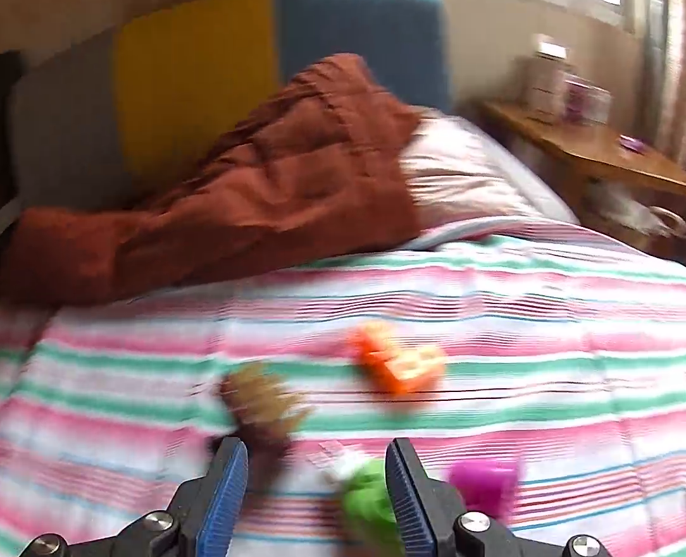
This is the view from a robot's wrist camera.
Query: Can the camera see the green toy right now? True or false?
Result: true
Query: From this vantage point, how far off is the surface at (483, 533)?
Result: 2.6 inches
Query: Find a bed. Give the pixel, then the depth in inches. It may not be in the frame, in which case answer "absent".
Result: (545, 307), 13.0 inches
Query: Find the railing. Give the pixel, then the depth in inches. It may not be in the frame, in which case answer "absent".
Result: absent
